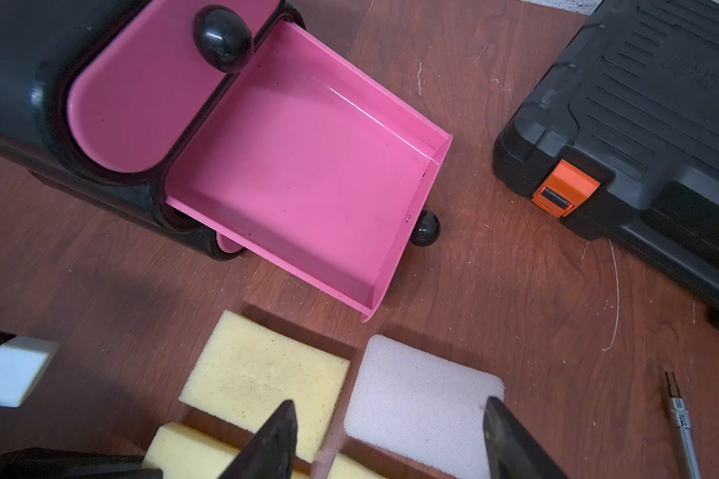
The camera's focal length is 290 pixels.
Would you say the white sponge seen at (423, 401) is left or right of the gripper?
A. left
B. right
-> B. right
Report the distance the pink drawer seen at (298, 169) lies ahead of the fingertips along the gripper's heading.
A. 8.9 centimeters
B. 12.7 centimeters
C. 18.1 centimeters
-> C. 18.1 centimeters
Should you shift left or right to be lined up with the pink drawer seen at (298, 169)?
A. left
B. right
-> A. left
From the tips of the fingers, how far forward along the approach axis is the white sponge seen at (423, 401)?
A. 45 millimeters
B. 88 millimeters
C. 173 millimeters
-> B. 88 millimeters
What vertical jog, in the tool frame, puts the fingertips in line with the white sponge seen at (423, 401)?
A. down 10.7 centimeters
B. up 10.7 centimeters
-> A. down 10.7 centimeters
